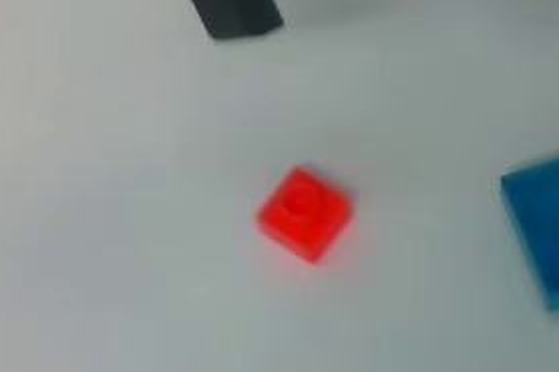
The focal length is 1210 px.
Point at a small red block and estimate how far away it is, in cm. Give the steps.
Location: (306, 212)
Edges: (273, 191), (337, 237)
Size in pixels = √((337 - 273)² + (237 - 191)²) = 79 px
Actual size ≈ 1.8 cm
Depth = focal length · actual size / size in pixels = 1210 · 1.8 / 79 = 27.6 cm
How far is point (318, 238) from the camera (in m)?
0.275
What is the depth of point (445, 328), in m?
0.274
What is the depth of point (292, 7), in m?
0.305
